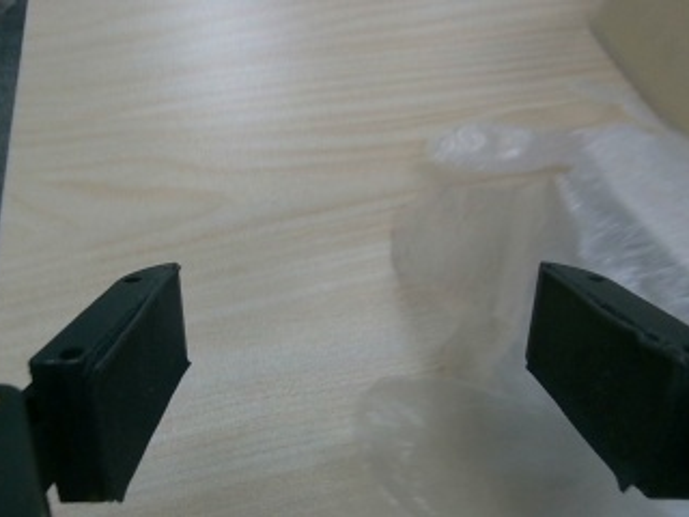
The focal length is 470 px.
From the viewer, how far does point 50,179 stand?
0.578 feet

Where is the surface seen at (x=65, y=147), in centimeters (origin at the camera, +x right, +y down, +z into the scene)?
(-11.5, -4.6, 18.6)

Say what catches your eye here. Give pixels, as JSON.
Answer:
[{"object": "film", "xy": [513, 259]}]

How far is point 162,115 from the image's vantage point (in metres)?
0.20

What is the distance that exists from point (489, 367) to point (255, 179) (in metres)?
0.12

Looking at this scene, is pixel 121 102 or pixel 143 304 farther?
pixel 121 102

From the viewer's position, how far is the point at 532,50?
0.862 ft

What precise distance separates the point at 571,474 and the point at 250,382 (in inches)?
4.12

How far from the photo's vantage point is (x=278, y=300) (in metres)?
0.16

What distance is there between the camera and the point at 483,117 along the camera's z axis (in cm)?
22.9

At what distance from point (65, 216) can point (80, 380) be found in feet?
0.45

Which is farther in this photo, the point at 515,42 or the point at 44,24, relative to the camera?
the point at 515,42

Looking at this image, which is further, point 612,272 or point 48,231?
point 612,272

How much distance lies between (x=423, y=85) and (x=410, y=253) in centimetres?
10.1

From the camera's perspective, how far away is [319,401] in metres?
0.15

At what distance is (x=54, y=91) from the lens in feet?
0.66

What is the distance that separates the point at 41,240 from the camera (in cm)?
16.3

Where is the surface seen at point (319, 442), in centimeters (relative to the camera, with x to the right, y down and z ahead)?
(-0.8, 5.6, 14.2)
